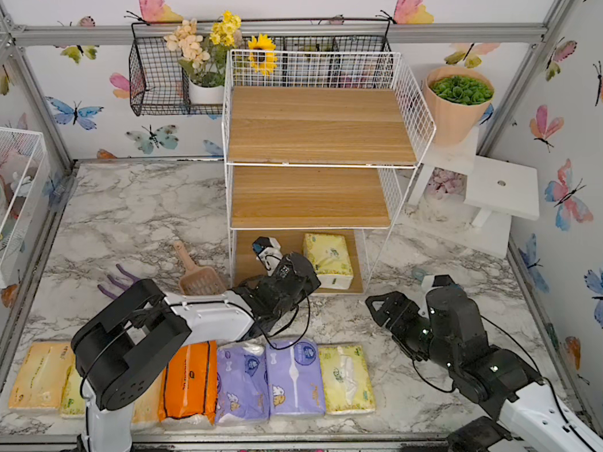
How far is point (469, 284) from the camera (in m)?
0.991
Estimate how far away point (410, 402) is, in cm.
82.9
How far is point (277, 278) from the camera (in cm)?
71.0
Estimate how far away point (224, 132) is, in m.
0.626
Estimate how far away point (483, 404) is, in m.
0.580
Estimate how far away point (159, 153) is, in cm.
125.7
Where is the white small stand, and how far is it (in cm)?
(498, 192), 95.4 cm
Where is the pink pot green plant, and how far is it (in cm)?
(456, 101), 85.2 cm
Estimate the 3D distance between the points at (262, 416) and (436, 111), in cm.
67.6
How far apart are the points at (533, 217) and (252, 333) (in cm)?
66.6
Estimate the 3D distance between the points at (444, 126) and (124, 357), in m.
0.755
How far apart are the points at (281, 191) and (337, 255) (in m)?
0.222
